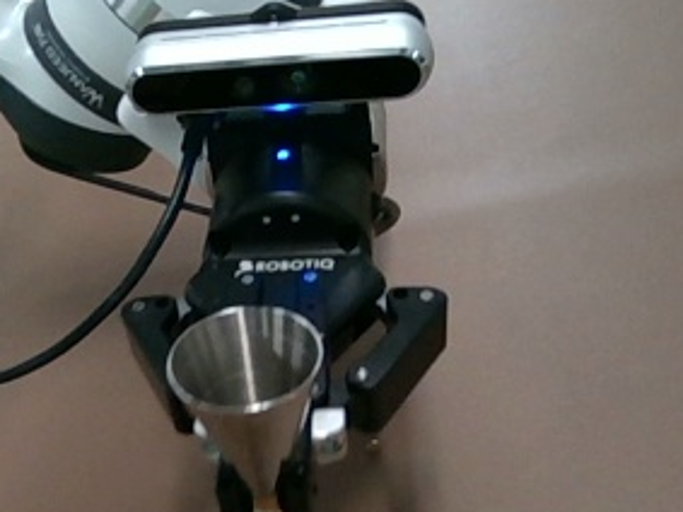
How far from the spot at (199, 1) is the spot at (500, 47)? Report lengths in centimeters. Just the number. 36.8
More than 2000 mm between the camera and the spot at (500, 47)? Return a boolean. False
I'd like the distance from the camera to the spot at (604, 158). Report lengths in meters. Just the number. 0.612
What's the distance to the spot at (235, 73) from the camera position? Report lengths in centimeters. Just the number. 35.2
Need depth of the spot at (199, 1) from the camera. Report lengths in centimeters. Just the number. 42.8
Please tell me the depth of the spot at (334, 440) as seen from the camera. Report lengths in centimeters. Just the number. 31.7
